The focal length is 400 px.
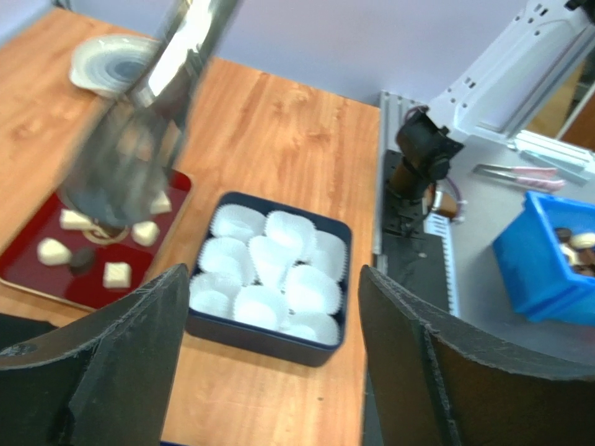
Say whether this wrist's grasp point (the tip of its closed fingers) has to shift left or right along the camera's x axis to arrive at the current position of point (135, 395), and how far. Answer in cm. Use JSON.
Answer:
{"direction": "left", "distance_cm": 2.7}

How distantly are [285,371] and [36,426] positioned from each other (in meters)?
0.428

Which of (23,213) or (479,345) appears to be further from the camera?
(23,213)

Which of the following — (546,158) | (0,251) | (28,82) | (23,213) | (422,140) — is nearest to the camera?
(0,251)

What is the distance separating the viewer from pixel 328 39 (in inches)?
32.69

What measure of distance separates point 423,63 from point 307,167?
37.5cm

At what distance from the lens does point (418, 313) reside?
0.099 m

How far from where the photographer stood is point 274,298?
1.577ft

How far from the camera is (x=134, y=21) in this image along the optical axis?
839 millimetres

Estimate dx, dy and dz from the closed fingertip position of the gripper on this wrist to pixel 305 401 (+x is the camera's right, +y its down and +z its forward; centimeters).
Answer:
(1.8, 17.7, 29.5)

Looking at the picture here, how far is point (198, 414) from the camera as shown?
1.329ft

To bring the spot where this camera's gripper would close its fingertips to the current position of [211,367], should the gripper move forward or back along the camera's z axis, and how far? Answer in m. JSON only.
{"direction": "forward", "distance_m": 0.290}

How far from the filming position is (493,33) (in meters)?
0.788

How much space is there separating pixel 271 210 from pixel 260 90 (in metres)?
0.350

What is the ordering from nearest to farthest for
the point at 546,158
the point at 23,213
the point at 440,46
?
the point at 23,213
the point at 440,46
the point at 546,158

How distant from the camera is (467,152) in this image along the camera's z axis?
83.1 centimetres

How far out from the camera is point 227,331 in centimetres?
43.0

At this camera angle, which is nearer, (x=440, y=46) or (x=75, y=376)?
(x=75, y=376)

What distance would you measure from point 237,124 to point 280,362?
42.8cm

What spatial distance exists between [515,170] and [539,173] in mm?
53

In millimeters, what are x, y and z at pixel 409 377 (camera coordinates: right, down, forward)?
(25, 35, 92)

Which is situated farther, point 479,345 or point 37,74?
point 37,74

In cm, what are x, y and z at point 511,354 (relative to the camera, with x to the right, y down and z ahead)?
(3.9, 2.4, 7.5)

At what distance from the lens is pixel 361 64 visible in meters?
0.862

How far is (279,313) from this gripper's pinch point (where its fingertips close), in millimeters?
335

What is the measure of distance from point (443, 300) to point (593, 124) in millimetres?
2105

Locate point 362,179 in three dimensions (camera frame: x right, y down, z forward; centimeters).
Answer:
(11.2, -7.6, 70.6)
